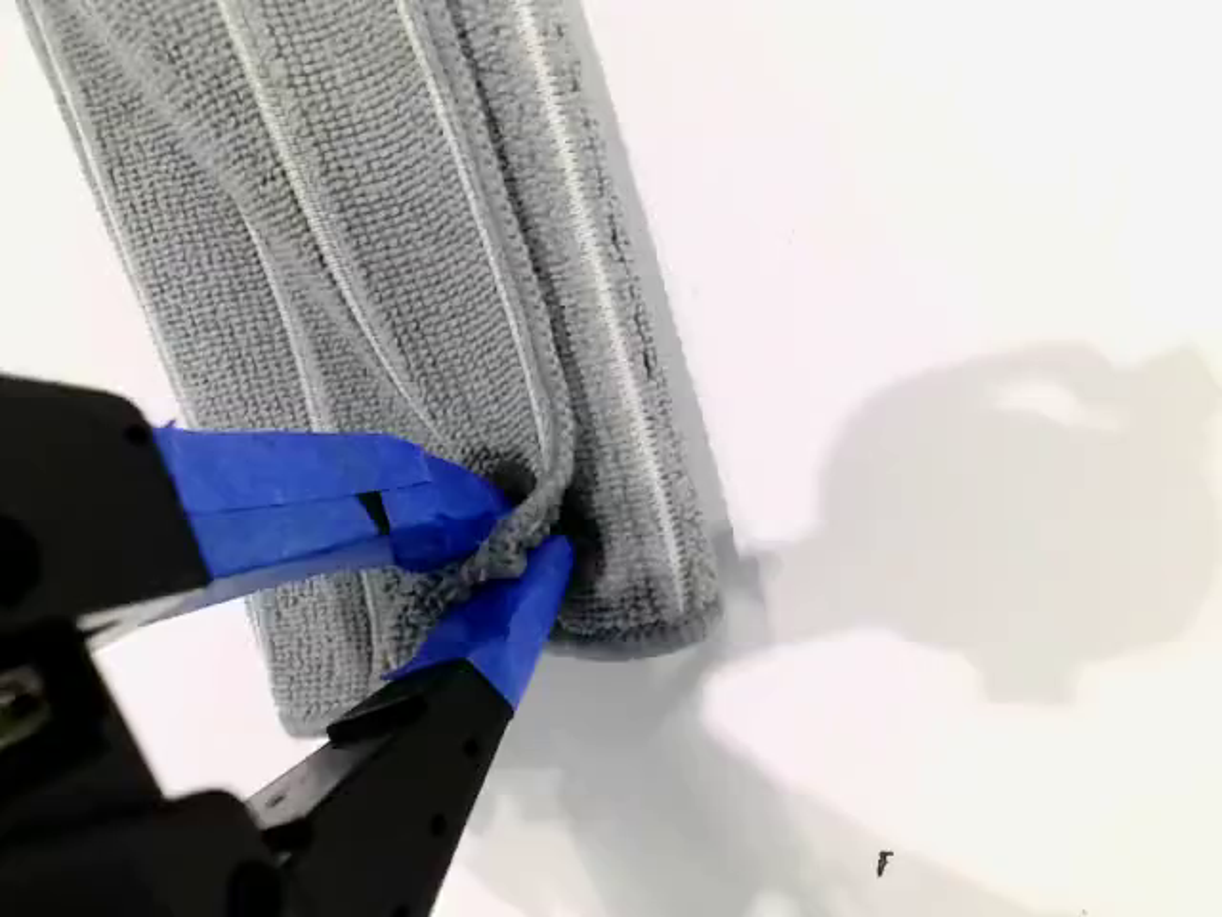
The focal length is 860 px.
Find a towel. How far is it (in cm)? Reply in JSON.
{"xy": [344, 230], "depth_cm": 14.0}
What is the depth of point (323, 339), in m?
0.148
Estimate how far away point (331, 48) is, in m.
0.134
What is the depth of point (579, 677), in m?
0.161
